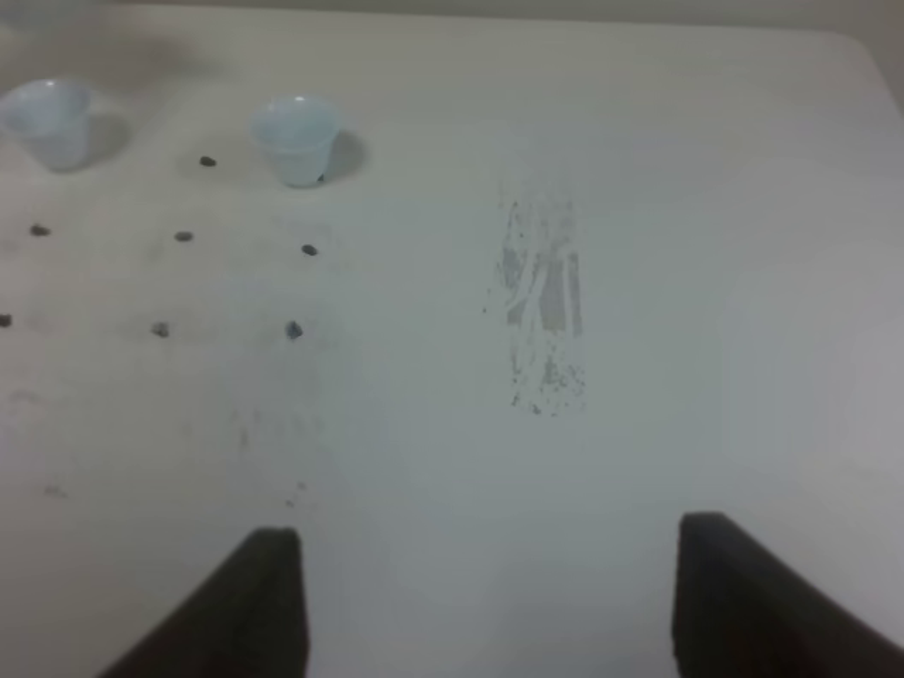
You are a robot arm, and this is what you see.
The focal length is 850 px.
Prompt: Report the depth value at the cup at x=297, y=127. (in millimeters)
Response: Roughly 548 mm.

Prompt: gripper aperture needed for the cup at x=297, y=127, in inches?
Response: Roughly 2.0 in.

